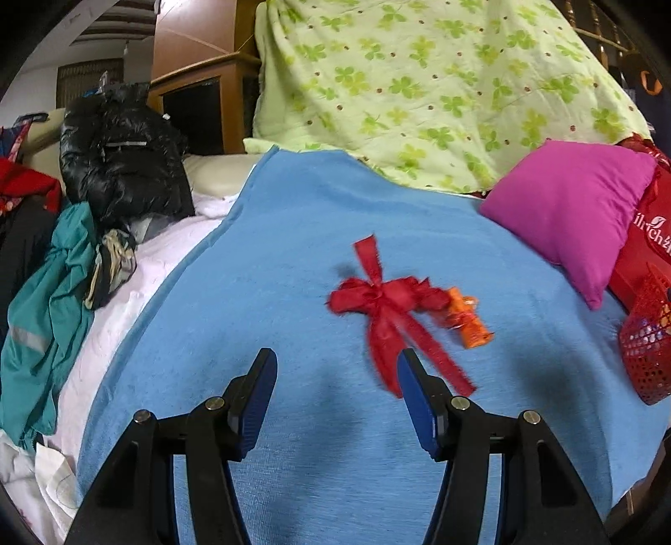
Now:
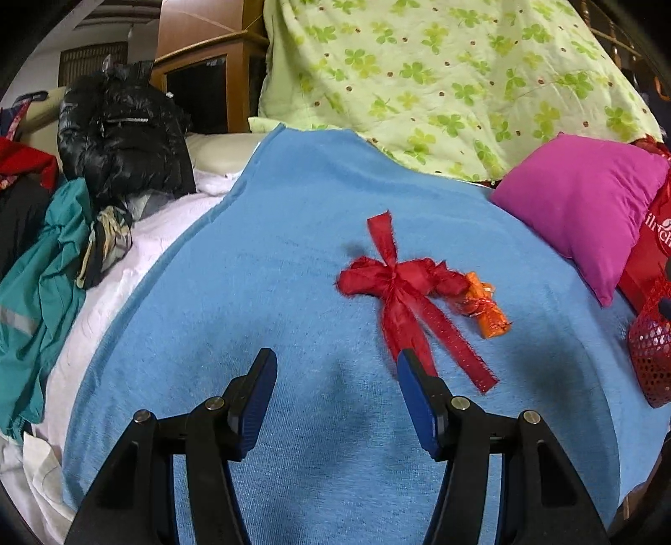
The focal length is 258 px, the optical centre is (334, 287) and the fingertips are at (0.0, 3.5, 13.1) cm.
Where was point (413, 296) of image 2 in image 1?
[398, 313]
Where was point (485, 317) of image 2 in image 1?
[466, 329]
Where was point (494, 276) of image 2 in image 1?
[479, 288]
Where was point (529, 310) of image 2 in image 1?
[513, 319]
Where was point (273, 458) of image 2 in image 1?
[271, 459]
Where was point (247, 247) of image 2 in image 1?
[245, 271]
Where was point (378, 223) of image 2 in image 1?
[363, 246]
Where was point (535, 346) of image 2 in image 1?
[519, 354]
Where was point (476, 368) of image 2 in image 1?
[457, 376]
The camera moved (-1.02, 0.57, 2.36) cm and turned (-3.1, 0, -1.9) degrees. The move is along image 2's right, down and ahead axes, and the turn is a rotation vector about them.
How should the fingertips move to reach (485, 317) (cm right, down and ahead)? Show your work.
Match in image 1: (466, 329)
Lens distortion: too large to triangulate
Depth by eye ~ 21.6 cm
Right of the camera ~ 14.5 cm
Down from the camera ~ 2.9 cm
Offset = (right, down, depth) - fingertips = (14.5, 2.9, 21.6) - (0.0, 3.5, 13.1) = (14.5, -0.6, 8.5) cm
Between the fingers? no
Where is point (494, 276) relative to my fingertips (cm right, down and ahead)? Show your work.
Match in image 1: (479, 288)
Lens distortion: too large to triangulate
Depth by eye ~ 28.5 cm
Right of the camera ~ 20.5 cm
Down from the camera ~ -1.5 cm
Offset = (right, down, depth) - fingertips = (20.5, -1.5, 28.5) - (0.0, 3.5, 13.1) = (20.5, -5.0, 15.4) cm
Between the fingers? no
